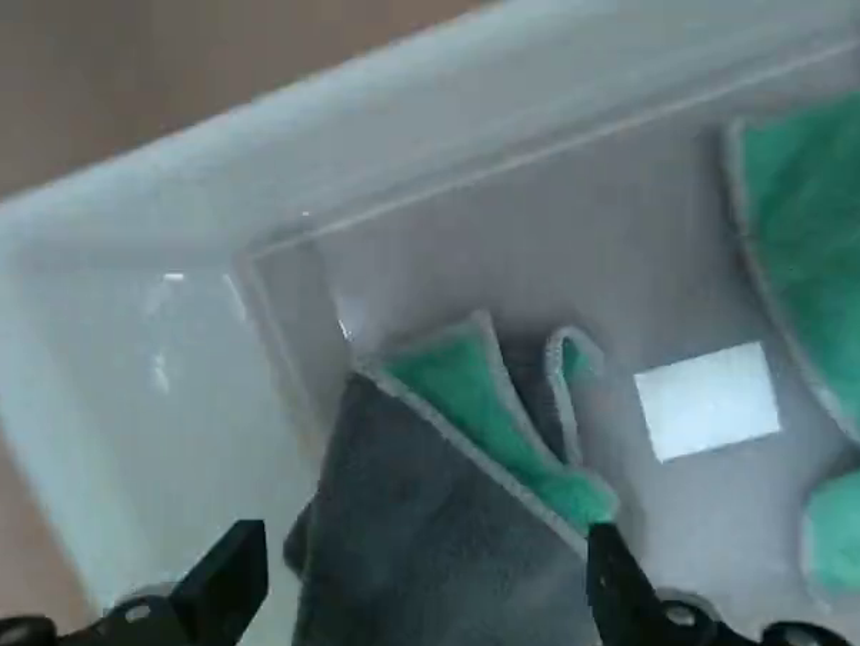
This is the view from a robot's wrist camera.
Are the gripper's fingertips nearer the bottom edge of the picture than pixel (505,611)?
no
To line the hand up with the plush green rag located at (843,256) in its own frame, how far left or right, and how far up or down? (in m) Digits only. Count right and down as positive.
[0.137, -0.078]
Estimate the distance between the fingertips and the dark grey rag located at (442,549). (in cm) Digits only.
1.4
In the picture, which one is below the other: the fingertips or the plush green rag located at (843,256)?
the fingertips
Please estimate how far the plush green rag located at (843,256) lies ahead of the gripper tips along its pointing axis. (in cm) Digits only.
4.2
